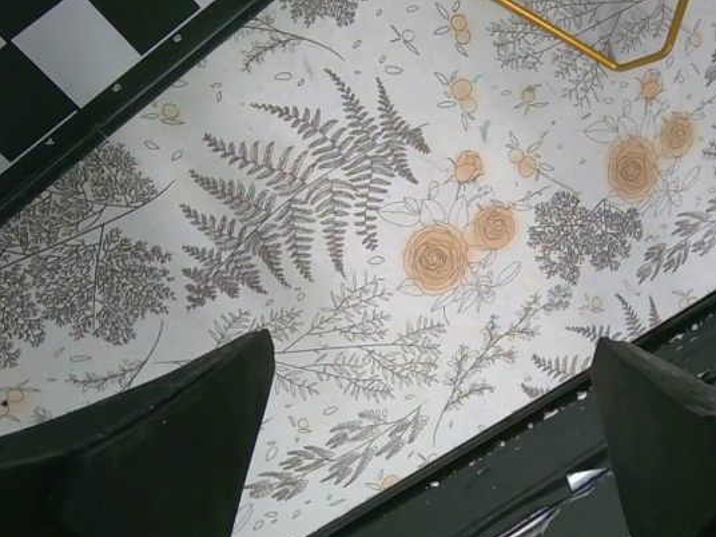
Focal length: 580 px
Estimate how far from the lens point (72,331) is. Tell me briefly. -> The distance between the lens and point (72,331) is 303 mm.
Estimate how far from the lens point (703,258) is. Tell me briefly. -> The distance between the lens and point (703,258) is 374 mm.
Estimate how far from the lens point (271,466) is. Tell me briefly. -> The distance between the lens and point (271,466) is 329 mm.
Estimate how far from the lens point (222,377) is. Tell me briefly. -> The distance between the lens and point (222,377) is 123 mm.
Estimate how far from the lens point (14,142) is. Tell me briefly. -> The distance between the lens and point (14,142) is 271 mm.
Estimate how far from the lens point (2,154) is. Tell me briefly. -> The distance between the lens and point (2,154) is 271 mm.
